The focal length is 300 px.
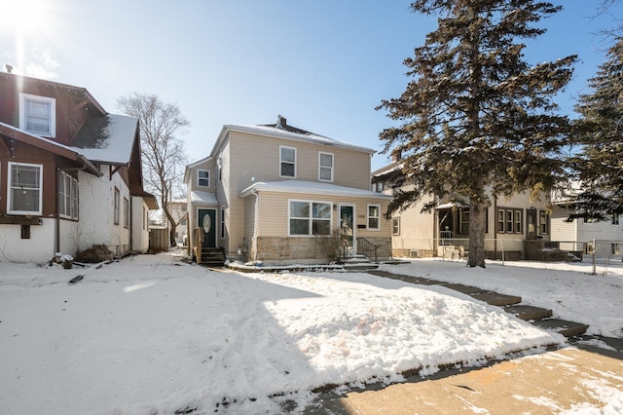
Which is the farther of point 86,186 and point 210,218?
point 210,218

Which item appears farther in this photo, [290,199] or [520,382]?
[290,199]

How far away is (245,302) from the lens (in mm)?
5762

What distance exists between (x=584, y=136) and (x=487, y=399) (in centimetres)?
1072

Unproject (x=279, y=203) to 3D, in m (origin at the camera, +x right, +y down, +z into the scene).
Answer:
(-1.28, -0.18, 12.19)

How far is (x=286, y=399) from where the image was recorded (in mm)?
3092

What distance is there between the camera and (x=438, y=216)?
63.3 ft

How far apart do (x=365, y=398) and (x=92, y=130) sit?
14.4 m

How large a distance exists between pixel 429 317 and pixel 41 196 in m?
10.8

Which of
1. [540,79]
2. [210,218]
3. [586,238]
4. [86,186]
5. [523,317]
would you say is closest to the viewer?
[523,317]

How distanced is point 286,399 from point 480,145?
943 cm

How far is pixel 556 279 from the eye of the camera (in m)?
9.17

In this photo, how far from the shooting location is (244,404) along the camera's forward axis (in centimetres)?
295

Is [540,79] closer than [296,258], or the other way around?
[540,79]

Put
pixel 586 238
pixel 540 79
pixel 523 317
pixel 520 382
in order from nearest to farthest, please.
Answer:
1. pixel 520 382
2. pixel 523 317
3. pixel 540 79
4. pixel 586 238

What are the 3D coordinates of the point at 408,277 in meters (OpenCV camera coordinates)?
(3.08, 2.21, 9.57)

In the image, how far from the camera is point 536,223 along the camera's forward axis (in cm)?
1992

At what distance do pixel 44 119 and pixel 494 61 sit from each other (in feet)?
51.0

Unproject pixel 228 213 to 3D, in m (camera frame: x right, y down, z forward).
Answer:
(-3.85, 0.29, 13.95)

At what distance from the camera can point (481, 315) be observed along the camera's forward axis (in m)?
5.55

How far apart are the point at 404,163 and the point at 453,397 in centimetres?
932

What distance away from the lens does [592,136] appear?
1228cm

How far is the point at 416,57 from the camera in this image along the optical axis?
11.5 meters
